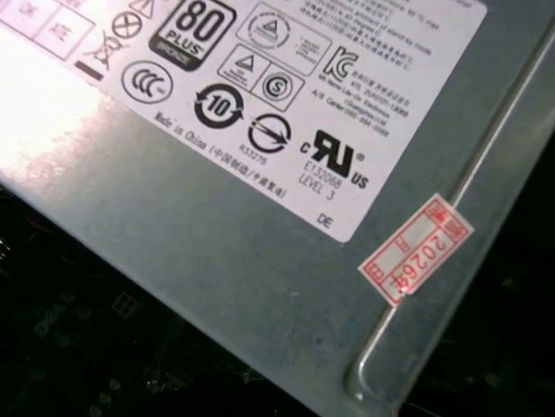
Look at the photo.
direct distance the grey power supply near (261, 218)–point (389, 263):
1.8cm
point (161, 377) distance from lens:
17.1cm
depth reading for the grey power supply near (261, 218):
4.6cm
point (226, 132) distance from viewpoint:
4.8cm
